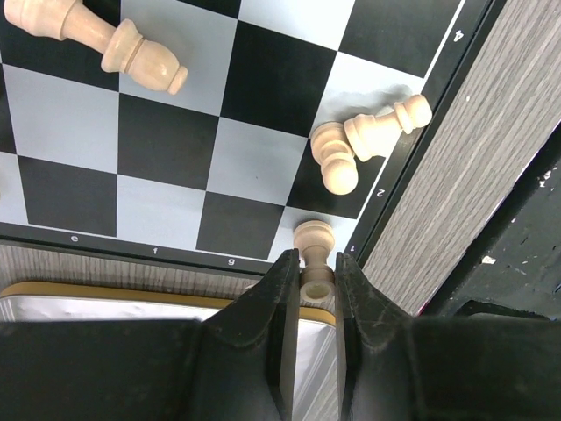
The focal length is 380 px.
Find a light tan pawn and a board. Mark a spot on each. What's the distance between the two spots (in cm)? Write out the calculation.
Light tan pawn: at (312, 234), depth ≈ 15.5 cm
Board: at (142, 174), depth ≈ 13.9 cm
Gap in the image plane ≈ 6.6 cm
Depth gap = 15.5 - 13.9 = 1.6 cm
Straight-line distance = √(gap in the image plane² + depth gap²) = √(6.6² + 1.6²) = 6.8 cm
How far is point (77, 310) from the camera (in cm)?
19.8
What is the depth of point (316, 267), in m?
0.142
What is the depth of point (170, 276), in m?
0.194
